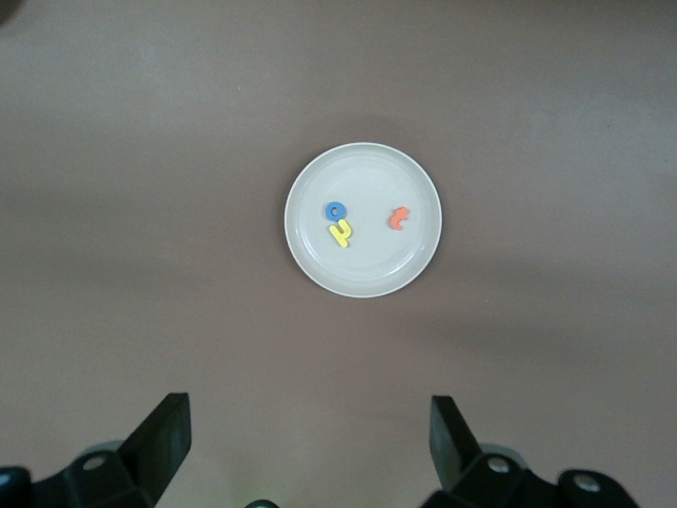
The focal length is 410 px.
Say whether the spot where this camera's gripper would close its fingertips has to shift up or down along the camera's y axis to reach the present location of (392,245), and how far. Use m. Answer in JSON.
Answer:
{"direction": "up", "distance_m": 0.074}

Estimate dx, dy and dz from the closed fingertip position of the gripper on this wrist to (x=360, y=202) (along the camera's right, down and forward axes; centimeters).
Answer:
(3.6, -12.9, 37.0)

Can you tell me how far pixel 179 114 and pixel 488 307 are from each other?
1.586 feet

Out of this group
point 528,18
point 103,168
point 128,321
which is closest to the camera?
point 528,18

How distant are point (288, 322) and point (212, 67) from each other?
0.348 metres

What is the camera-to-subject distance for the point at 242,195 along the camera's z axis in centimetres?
54.1

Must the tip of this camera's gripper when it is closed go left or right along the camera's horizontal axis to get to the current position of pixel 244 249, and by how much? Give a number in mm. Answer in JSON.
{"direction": "left", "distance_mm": 120}

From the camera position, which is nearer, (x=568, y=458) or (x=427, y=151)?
(x=427, y=151)

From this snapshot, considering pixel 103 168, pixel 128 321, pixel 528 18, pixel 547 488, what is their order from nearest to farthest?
pixel 547 488 → pixel 528 18 → pixel 103 168 → pixel 128 321

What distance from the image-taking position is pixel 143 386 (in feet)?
2.021

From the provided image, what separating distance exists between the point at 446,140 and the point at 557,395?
40.4 centimetres

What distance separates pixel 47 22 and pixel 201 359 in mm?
477

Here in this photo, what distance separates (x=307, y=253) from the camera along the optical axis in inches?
21.50

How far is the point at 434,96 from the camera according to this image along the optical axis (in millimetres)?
505

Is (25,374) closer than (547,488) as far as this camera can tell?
No

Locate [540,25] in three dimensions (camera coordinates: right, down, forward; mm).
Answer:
(237, -274, 483)

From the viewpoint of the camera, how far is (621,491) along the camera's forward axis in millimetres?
95

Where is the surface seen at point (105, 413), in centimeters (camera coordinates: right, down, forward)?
(-36.6, 24.5, 62.9)

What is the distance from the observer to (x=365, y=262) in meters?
0.553

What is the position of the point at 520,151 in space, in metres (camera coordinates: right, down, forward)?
(0.228, -0.132, 0.516)

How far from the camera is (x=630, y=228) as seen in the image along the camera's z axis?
535 mm

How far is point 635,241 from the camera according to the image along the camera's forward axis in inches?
21.21

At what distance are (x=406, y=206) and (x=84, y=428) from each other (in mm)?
602

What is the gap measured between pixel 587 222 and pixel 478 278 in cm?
15.8

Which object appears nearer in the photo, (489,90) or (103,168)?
(489,90)

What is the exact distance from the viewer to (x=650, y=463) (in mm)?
614

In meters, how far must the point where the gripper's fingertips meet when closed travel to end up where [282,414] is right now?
0.495
